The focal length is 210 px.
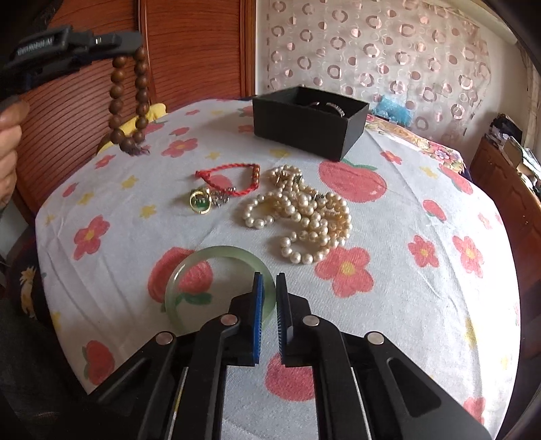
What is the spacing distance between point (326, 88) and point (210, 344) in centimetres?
225.9

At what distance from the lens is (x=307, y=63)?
62.53 inches

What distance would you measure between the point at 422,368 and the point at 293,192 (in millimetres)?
177

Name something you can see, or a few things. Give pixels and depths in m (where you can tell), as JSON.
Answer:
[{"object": "green-stone ring", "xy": [200, 202]}, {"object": "pearl necklace", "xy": [301, 217]}, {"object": "pale green jade bangle", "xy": [188, 264]}, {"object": "box", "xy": [309, 122], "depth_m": 0.213}, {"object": "red cord bracelet", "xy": [233, 179]}]

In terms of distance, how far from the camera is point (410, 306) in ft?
0.381

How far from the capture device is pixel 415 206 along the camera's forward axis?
0.600ft

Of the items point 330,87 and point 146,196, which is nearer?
point 146,196

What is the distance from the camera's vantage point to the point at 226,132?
28.5 cm

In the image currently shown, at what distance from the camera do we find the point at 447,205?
0.616 feet

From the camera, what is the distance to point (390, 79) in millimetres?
1315

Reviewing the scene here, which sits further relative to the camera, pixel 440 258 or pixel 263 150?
pixel 263 150

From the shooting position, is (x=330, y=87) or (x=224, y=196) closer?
(x=224, y=196)

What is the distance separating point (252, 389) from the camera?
0.088 metres

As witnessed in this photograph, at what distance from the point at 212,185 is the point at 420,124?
2140mm

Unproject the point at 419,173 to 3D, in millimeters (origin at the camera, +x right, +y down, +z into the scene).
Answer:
(208, -75, 228)

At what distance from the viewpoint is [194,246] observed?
15.0 cm

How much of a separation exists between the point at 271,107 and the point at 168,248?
19.9 cm

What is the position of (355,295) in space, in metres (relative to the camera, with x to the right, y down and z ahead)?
(0.057, 0.045, 0.125)
